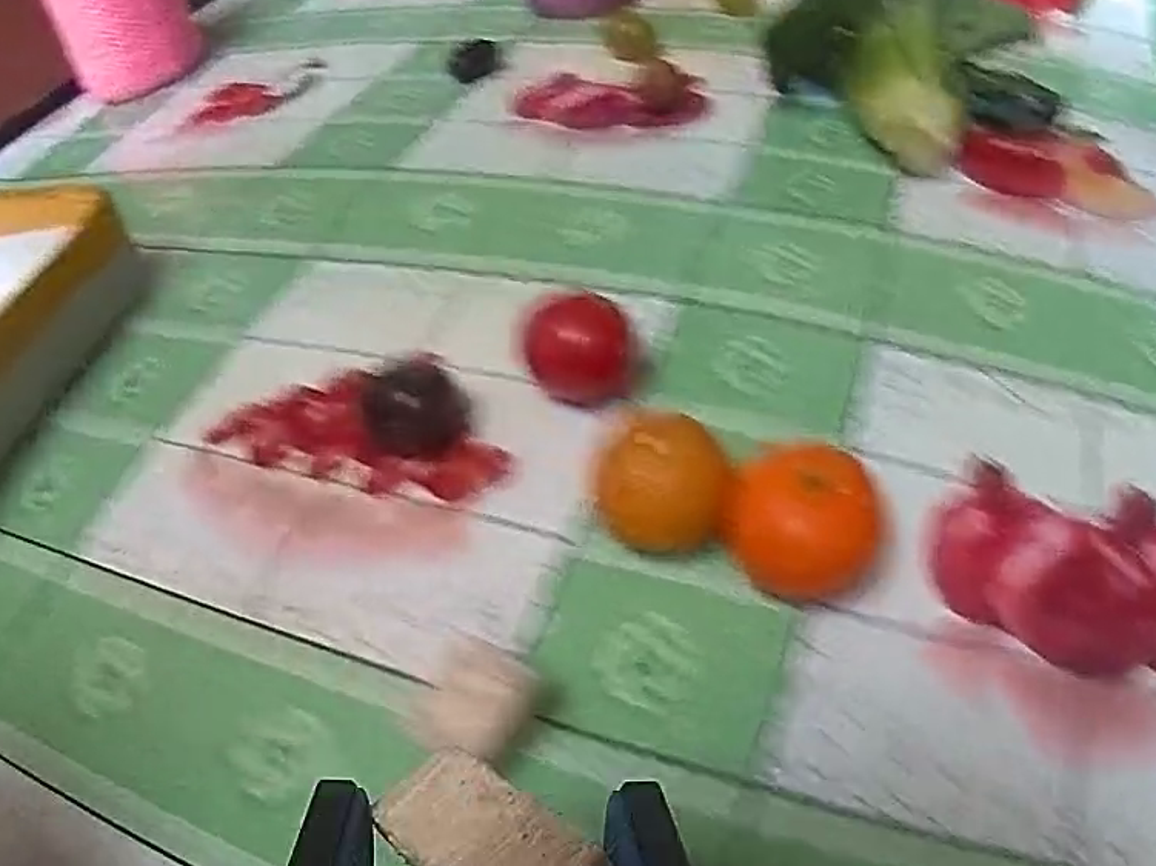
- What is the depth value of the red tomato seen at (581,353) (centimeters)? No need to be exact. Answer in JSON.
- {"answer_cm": 23}
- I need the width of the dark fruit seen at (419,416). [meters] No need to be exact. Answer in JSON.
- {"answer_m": 0.03}
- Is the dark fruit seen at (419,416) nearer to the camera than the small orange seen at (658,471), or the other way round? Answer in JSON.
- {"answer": "small orange"}
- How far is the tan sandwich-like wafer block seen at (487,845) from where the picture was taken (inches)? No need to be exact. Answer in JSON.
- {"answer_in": 4}
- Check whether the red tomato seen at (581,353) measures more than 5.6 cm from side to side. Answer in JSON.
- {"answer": false}
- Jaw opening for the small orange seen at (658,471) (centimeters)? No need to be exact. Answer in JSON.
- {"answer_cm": 3}
